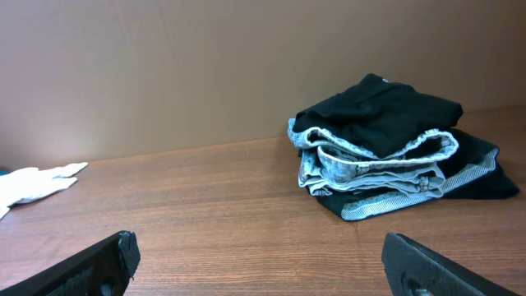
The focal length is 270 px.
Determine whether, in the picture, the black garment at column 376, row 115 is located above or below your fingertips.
above
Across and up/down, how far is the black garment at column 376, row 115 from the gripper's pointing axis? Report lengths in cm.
16.7 cm right; 4.7 cm down
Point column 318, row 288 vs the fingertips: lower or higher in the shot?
lower
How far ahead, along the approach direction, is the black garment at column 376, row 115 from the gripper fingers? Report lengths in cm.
30.0 cm
